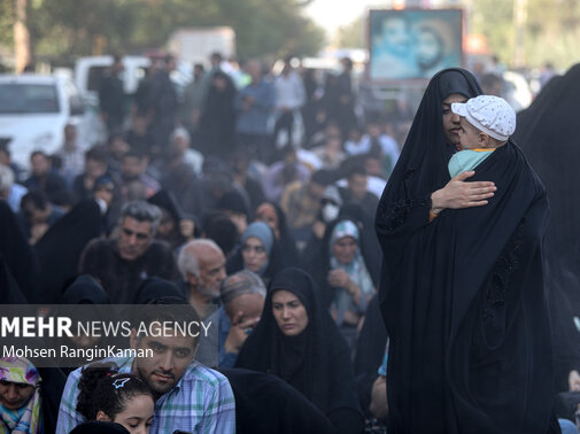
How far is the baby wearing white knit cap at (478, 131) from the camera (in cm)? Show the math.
Opposite edges: (473, 97), (473, 170)
Real span ~ 24.3 cm
Span in pixels = 170 - 97 = 73 px
Focal length ~ 1170 px
Distance from the camera = focal length * real span / span in pixels = 1170 * 24.3 / 73 = 389.5 cm
